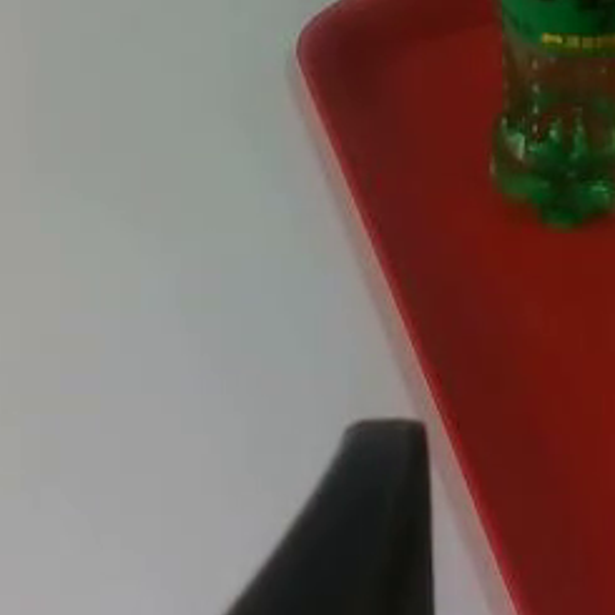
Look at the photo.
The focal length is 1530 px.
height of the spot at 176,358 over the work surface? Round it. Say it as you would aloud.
Zero centimetres
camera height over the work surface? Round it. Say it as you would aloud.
Forty-four centimetres
